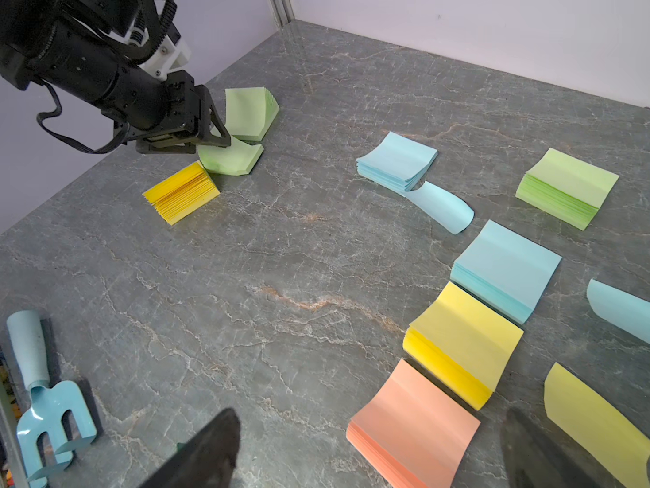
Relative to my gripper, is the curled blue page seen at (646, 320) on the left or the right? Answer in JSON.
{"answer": "right"}
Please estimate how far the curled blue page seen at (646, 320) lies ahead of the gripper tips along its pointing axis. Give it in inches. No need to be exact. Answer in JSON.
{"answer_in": 6}
